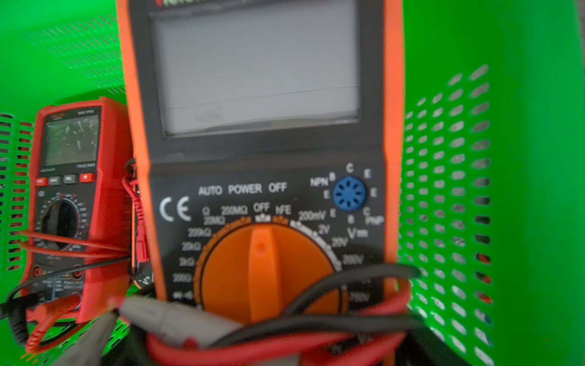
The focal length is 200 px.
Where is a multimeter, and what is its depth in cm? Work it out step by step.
Position in the image: (265, 87)
Opposite edges: (136, 161), (401, 161)
Span in the image = 401 - 136 = 265 px
Physical span ~ 8.0 cm
Depth = focal length * physical span / span in the image = 200 * 8.0 / 265 = 6.0 cm
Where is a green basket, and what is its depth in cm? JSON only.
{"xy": [492, 209], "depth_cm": 8.8}
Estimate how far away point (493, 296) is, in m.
0.087
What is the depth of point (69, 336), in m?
0.158
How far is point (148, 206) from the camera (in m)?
0.065
